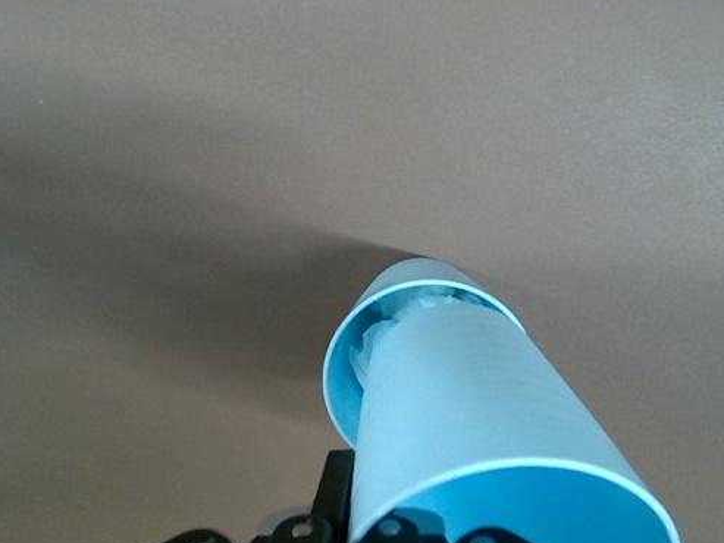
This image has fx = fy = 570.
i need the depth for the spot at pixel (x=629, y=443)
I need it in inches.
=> Maybe 11.5 in.
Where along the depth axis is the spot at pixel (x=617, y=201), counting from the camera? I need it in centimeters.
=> Approximately 26.3 cm.
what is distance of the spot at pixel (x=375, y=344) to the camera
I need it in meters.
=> Roughly 0.203 m.
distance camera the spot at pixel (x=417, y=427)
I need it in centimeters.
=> Looks like 12.6 cm.
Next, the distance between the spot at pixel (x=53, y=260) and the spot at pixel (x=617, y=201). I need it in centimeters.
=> Around 27.5 cm.
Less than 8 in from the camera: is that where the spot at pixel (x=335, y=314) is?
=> no
